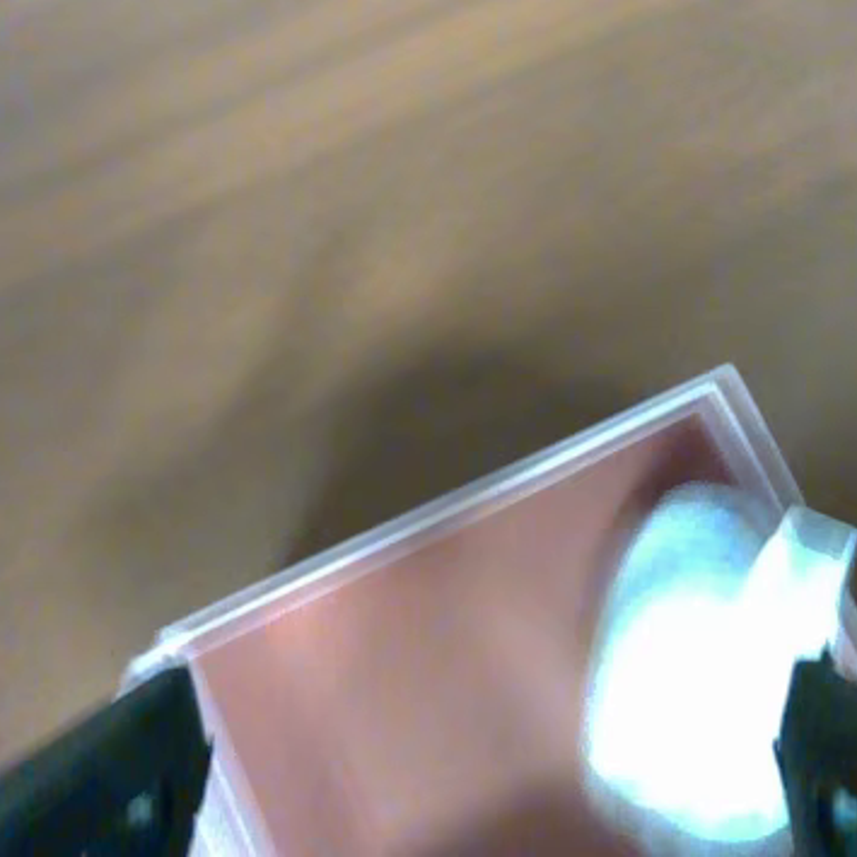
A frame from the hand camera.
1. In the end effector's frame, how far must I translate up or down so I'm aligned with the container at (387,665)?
Down: 15.5 centimeters
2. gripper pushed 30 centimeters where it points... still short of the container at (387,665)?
No
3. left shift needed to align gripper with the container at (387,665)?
Yes
